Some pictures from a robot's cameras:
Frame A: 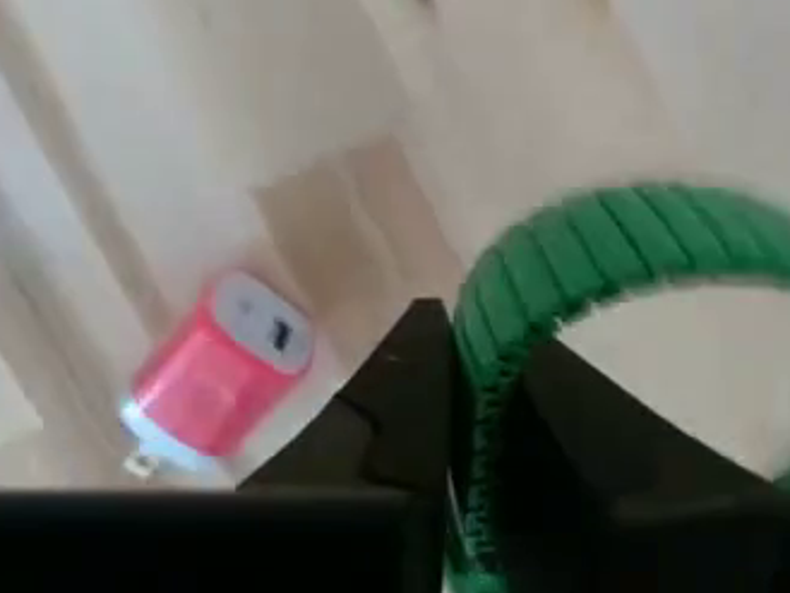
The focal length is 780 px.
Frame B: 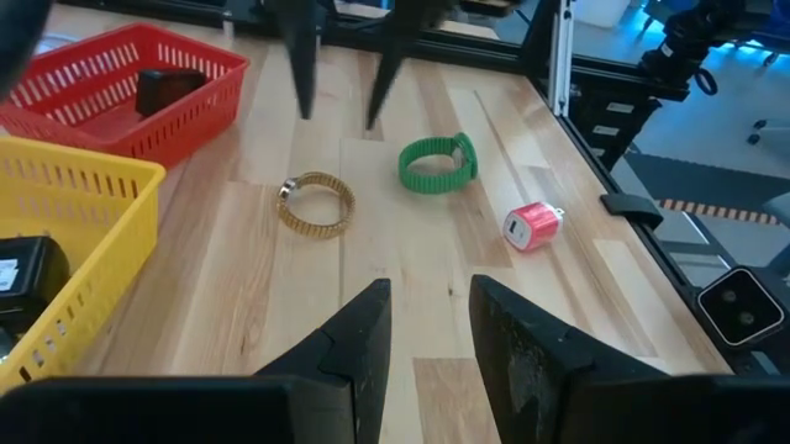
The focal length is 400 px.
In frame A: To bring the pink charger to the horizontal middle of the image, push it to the right.
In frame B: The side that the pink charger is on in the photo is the right.
